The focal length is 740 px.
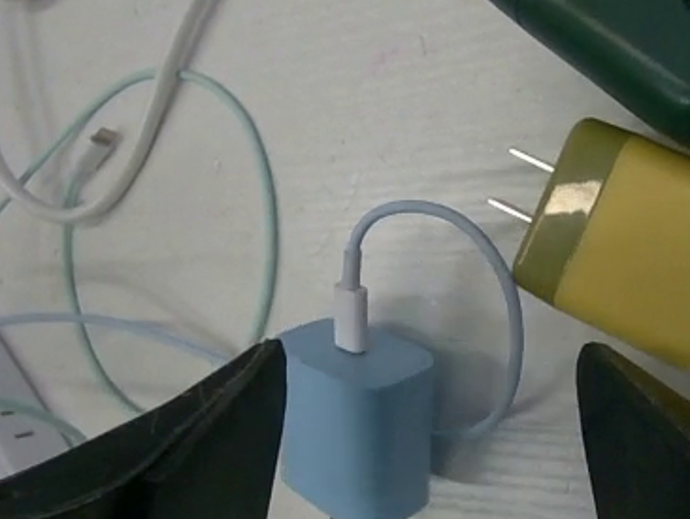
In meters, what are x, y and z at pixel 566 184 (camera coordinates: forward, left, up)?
(0.154, -0.047, 0.016)

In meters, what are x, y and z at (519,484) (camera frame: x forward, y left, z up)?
(0.188, -0.045, -0.059)

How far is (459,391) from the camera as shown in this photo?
0.657 ft

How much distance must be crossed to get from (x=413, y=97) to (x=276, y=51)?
57 millimetres

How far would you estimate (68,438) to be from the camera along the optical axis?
1.021ft

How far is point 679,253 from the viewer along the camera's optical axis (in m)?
0.14

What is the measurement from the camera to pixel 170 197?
0.907 ft

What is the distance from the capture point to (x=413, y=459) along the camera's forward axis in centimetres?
18.4

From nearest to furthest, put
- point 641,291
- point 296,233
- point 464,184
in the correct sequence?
point 641,291 < point 464,184 < point 296,233

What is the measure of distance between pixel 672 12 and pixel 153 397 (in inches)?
8.94

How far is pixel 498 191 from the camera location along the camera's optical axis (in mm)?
193

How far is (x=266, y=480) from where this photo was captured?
0.445ft

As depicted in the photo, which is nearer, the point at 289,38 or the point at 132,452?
the point at 132,452

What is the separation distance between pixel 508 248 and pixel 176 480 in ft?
0.41

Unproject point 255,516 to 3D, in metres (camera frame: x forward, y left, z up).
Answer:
(0.128, 0.015, -0.044)

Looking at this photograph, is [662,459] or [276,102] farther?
[276,102]

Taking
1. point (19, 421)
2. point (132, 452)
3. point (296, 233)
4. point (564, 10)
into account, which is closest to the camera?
point (132, 452)

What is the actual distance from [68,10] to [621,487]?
0.29m

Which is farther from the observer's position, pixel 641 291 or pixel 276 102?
pixel 276 102

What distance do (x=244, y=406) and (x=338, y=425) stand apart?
0.06 m

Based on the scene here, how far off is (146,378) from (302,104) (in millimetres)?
120

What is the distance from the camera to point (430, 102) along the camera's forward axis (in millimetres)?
207

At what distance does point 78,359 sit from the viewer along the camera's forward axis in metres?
0.31
